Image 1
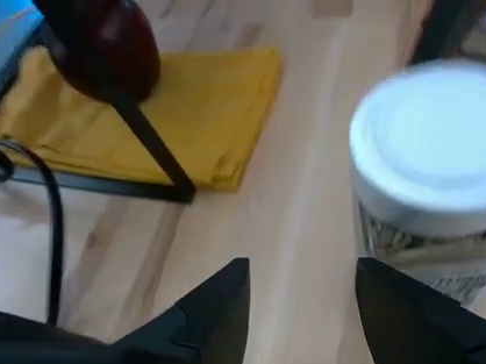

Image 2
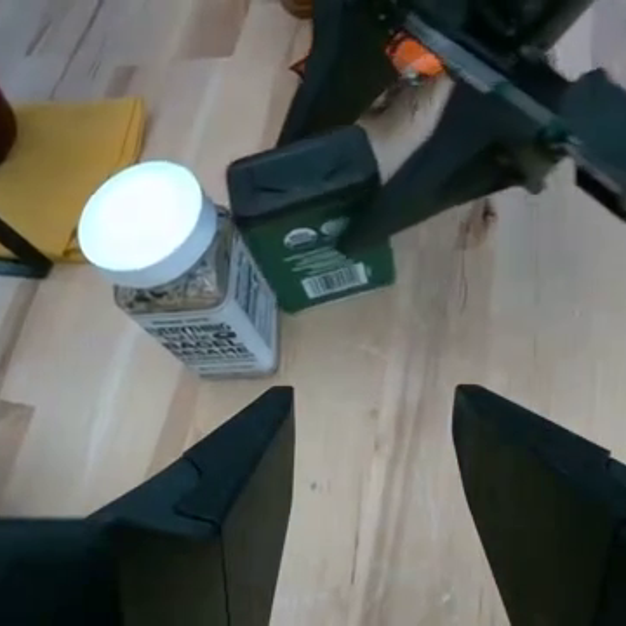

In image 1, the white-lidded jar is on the right.
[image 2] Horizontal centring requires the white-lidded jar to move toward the right.
